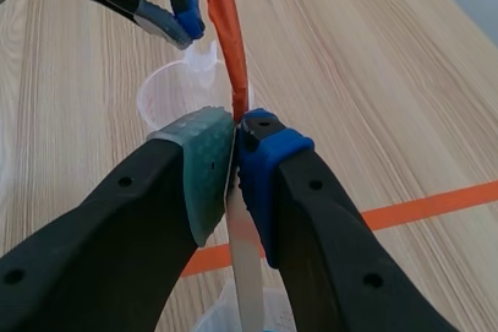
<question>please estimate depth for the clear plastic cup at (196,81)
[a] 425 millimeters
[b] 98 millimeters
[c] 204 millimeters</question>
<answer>a</answer>
